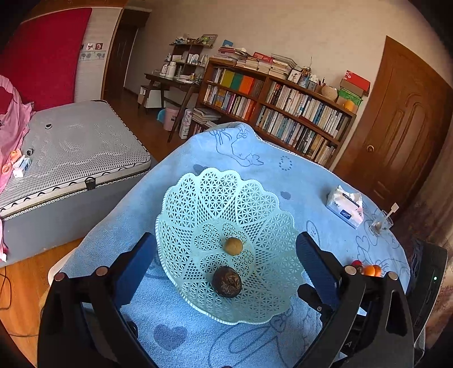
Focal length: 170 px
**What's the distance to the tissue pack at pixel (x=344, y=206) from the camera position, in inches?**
That's 16 inches.

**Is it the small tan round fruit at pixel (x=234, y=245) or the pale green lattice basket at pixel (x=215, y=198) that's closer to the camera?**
The small tan round fruit is closer to the camera.

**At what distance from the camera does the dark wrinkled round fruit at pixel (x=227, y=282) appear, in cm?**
Roughly 18 centimetres from the viewpoint.

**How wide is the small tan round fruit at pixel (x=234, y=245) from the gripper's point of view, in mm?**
Probably around 27 millimetres.

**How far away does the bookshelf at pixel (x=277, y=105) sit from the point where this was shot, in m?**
The bookshelf at pixel (x=277, y=105) sits about 1.39 metres away.

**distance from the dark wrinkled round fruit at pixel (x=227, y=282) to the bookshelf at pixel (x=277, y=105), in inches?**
The distance is about 61 inches.

